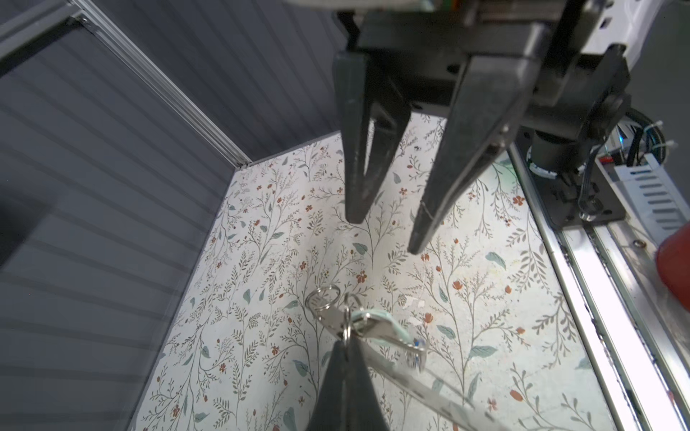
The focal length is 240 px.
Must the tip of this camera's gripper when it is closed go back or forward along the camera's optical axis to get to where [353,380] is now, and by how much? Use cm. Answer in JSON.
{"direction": "back", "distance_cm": 2.2}

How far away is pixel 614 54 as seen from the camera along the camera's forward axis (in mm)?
213

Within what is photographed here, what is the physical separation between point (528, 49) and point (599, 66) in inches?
9.34

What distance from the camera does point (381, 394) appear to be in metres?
0.30

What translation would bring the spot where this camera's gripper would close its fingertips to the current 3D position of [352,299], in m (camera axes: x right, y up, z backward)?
(0.011, -0.073, -0.288)

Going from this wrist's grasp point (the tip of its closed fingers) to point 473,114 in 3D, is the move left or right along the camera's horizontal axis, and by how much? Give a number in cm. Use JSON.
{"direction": "right", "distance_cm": 4.7}

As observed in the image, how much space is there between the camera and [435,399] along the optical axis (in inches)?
10.65

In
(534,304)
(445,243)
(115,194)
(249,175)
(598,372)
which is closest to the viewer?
(598,372)

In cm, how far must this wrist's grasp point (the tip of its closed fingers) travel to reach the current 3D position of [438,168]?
7.9

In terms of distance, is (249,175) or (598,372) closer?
(598,372)

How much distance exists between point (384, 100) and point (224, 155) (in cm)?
79.9

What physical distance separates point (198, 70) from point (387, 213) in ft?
1.93

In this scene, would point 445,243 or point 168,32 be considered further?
point 168,32

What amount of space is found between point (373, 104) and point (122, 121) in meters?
0.69

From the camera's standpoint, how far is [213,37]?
0.54 meters

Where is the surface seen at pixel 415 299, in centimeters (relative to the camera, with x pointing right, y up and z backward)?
(9.9, -11.0, -34.2)

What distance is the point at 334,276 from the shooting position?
0.42 meters

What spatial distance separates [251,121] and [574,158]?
0.73 metres

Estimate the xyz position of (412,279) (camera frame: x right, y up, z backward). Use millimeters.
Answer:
(99, -88, -358)

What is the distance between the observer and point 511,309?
28.7 cm

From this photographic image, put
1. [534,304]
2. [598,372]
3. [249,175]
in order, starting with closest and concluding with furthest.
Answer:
[598,372]
[534,304]
[249,175]

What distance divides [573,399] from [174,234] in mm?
768

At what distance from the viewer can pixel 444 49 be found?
89 millimetres

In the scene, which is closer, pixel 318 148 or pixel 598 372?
pixel 598 372

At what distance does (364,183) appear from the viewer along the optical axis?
0.476 feet

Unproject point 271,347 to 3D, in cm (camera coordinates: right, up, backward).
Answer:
(-12.3, -20.6, -40.4)

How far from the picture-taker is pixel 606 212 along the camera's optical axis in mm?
289
